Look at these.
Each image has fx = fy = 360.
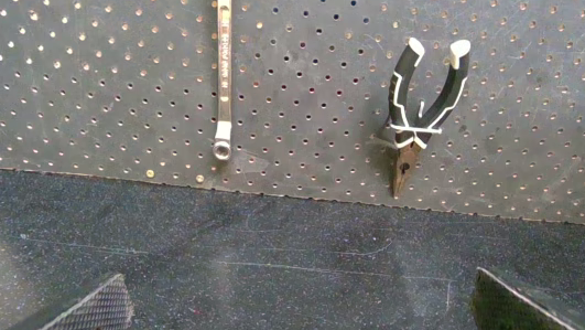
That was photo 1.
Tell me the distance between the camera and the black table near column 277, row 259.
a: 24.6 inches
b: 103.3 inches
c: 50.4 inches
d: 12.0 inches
d
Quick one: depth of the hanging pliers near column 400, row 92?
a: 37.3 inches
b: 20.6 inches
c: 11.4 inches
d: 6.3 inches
c
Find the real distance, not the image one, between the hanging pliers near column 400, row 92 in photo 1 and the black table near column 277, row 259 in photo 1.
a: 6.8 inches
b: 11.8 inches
a
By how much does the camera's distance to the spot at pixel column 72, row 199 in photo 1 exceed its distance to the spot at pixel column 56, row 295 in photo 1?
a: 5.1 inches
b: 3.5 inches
b
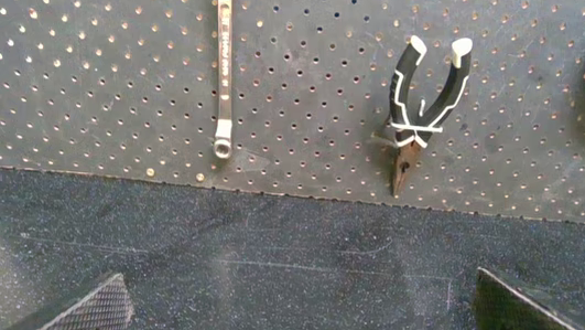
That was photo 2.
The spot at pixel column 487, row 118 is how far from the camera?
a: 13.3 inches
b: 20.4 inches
a
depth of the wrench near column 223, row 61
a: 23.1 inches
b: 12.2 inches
b
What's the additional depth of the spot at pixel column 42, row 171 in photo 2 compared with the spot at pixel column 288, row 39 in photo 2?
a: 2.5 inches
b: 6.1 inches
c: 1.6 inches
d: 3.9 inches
a
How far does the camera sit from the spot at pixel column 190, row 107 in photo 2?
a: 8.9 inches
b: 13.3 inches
b
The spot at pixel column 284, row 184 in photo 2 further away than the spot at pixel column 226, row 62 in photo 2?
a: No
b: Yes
b
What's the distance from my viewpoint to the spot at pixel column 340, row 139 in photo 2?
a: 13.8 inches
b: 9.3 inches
a
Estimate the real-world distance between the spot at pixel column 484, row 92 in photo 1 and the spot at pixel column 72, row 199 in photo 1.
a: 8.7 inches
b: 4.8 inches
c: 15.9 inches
c
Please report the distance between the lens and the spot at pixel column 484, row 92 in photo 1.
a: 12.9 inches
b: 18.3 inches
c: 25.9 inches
a
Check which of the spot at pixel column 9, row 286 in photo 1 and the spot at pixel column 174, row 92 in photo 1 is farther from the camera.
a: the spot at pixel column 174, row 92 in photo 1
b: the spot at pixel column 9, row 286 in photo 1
a
